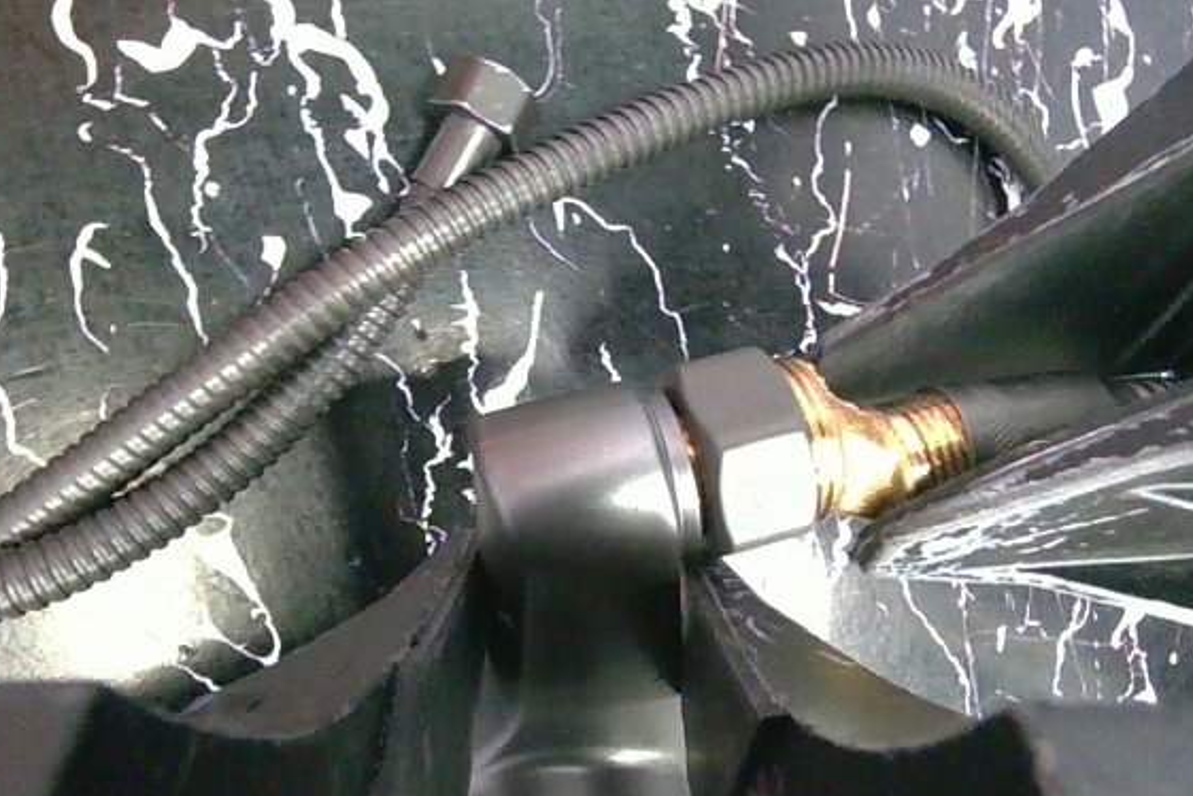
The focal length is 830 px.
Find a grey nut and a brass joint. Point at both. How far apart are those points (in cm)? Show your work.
Grey nut: pixel (736, 403), depth: about 11.2 cm
Brass joint: pixel (877, 456), depth: about 11.9 cm
Difference across the image: about 2.3 cm
Depth difference = 11.9 - 11.2 = 0.7 cm
Total distance = sqrt(difference across the image^2 + depth difference^2) = sqrt(2.3^2 + 0.7^2) = 2.4 cm
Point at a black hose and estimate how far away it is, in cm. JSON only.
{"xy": [371, 279], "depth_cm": 17.5}
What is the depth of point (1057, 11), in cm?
26.2
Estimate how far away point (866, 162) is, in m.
0.24
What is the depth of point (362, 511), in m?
0.20
